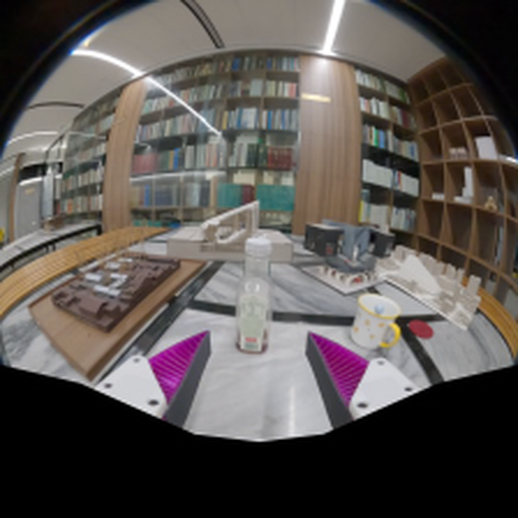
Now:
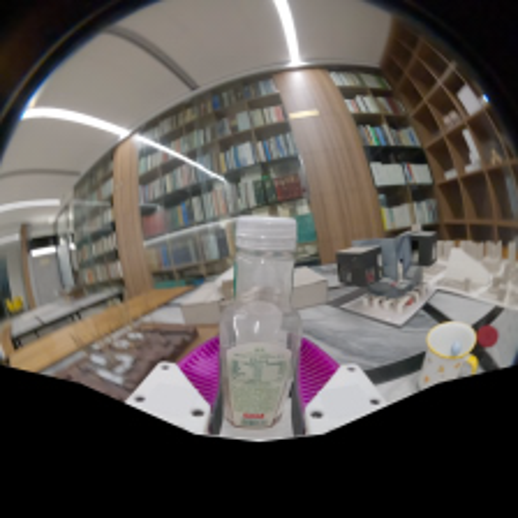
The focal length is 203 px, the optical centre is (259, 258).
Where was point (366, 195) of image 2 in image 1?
[350, 185]
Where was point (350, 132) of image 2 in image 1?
[354, 127]
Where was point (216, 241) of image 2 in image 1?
[199, 190]
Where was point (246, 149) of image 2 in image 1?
[250, 113]
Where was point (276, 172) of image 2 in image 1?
[272, 141]
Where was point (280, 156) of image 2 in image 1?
[281, 128]
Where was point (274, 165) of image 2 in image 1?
[272, 134]
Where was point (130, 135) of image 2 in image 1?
[143, 76]
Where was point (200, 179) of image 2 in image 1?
[198, 130]
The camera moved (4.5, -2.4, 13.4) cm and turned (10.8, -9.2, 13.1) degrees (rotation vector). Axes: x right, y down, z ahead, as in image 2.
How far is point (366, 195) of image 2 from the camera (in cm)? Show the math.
Same point in image 1: (350, 185)
Lens distortion: too large to triangulate
Depth by eye: about 188.2 cm
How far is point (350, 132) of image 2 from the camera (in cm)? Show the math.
Same point in image 1: (354, 127)
Lens distortion: too large to triangulate
Depth by eye: about 180.1 cm
